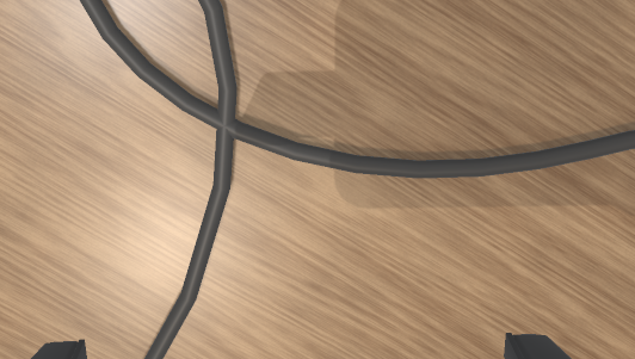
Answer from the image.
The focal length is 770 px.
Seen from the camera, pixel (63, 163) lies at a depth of 24.9 cm.
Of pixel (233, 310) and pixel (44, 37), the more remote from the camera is pixel (233, 310).
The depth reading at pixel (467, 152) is 25.1 cm.
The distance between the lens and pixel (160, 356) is 27.1 cm.
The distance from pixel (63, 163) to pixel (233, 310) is 7.8 cm.
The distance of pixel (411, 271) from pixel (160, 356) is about 9.3 cm.
